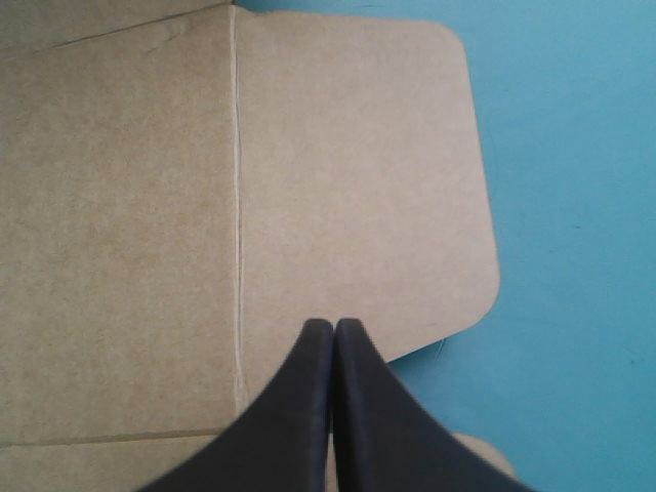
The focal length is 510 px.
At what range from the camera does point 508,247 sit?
0.764 ft

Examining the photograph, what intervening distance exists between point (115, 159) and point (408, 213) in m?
0.14

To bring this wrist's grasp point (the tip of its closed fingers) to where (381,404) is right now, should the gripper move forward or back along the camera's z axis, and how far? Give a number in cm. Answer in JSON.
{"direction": "back", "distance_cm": 4.1}

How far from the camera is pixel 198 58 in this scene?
26.7cm

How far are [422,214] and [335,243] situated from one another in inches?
1.68

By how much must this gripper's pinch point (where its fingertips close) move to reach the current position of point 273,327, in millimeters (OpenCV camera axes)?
(-25, 14, 98)

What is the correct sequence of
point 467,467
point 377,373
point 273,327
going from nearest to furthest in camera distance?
1. point 467,467
2. point 377,373
3. point 273,327

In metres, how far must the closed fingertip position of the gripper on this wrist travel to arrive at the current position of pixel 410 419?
0.05

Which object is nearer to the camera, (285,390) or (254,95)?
(285,390)

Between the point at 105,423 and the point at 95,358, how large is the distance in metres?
0.03

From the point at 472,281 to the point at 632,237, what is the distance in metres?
0.08

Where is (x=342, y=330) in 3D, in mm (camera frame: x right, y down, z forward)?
(3, 23, 109)

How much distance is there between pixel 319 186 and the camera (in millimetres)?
242

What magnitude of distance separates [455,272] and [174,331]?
0.13m

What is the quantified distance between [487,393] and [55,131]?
0.784 ft

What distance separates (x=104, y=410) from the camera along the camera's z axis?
211 mm

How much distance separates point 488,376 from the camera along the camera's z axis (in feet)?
0.70

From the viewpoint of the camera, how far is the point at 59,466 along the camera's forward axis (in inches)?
8.05

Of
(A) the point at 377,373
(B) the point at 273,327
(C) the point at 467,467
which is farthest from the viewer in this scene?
(B) the point at 273,327

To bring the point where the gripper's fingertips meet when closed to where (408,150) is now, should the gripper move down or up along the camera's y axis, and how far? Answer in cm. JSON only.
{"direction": "up", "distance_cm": 6.7}

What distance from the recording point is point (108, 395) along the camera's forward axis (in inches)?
8.38

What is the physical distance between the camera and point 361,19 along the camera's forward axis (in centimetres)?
27.4

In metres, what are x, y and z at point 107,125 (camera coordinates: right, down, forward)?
(-0.111, -0.049, 0.257)

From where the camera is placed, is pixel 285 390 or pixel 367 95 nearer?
pixel 285 390

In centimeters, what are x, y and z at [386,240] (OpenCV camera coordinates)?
(2.7, 0.8, 23.1)

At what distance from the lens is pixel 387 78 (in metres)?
0.26
